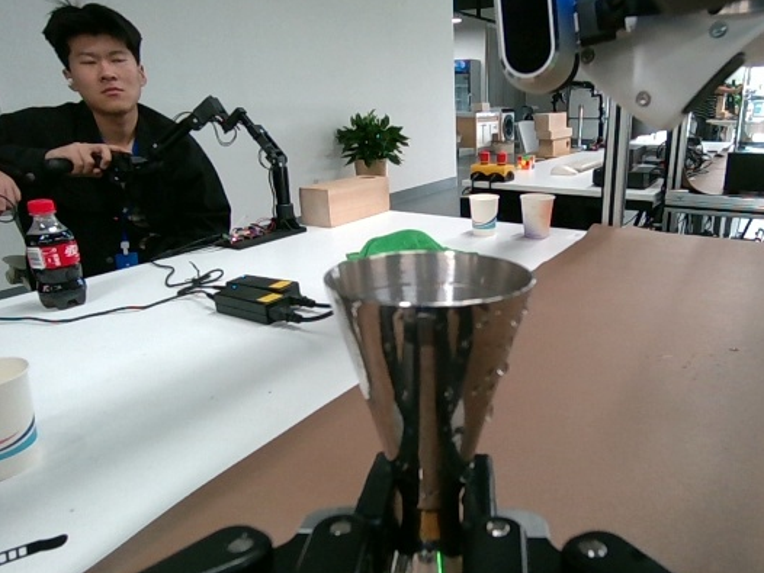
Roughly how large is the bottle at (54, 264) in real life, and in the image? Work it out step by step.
Actual size ≈ 16.2 cm
Edges: (41, 199), (64, 308)
Size in the image = √((64 - 41)² + (308 - 199)²) = 111 px
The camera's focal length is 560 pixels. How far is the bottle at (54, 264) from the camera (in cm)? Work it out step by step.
Depth = focal length · actual size / size in the image = 560 · 16.2 / 111 = 81.7 cm
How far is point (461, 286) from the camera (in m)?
0.149
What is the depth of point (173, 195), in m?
1.351
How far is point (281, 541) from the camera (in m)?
0.371
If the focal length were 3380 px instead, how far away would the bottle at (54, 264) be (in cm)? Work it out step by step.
Depth = focal length · actual size / size in the image = 3380 · 16.2 / 111 = 493.3 cm
